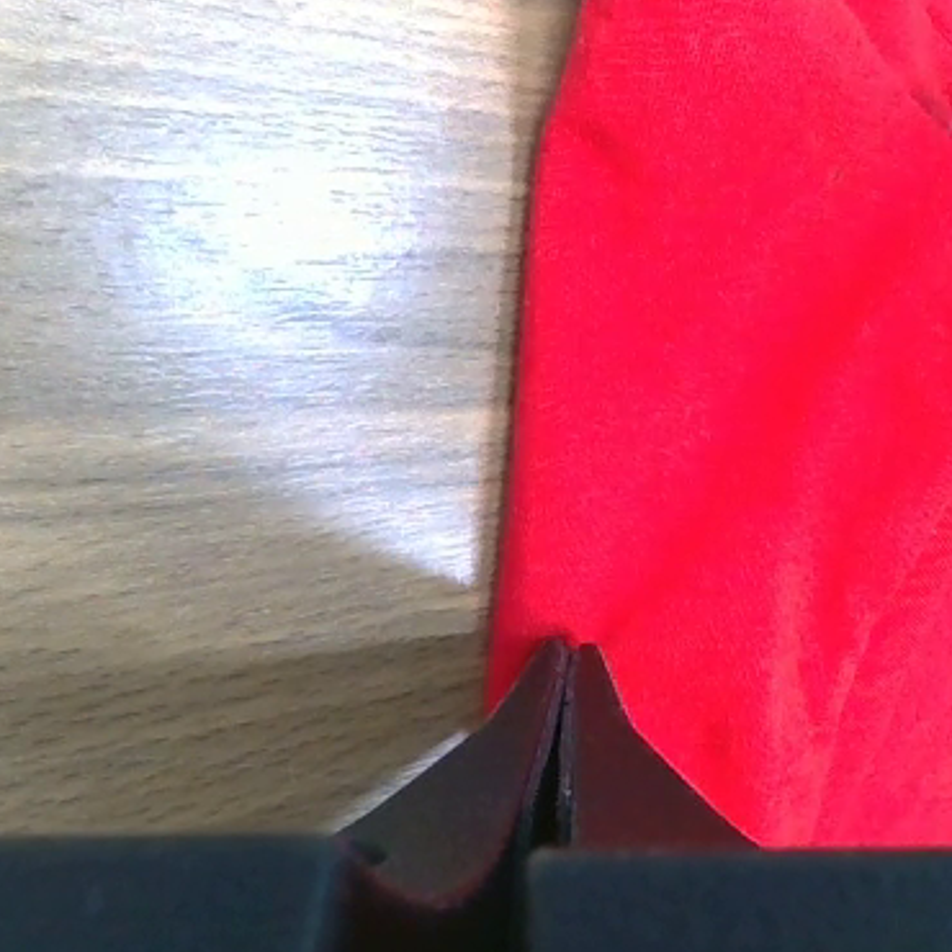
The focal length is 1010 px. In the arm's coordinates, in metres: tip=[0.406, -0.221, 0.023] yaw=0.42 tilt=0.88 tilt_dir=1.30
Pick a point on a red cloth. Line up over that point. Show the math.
Red cloth: at (906, 541)
Spot straight below the gripper: (550, 659)
Offset right in the picture ≈ 0.073 m
Offset up in the picture ≈ 0.009 m
Picture right, in the arm's axes = (cos(yaw), sin(yaw)) = (cos(0.42), sin(0.42)) = (0.913, 0.408)
Picture up, in the arm's axes = (-sin(yaw), cos(yaw)) = (-0.408, 0.913)
Move = offset right × picture right + offset up × picture up = 0.073 × (0.913, 0.408) + 0.009 × (-0.408, 0.913) = (0.063, 0.038) m
Target = tip + move = (0.406, -0.221) + (0.063, 0.038) = (0.469, -0.183) m
Length of the move = √(0.063² + 0.038²) = 0.074 m
Lined up already (within 0.02 m)? 0.074 ≥ 0.02, so no
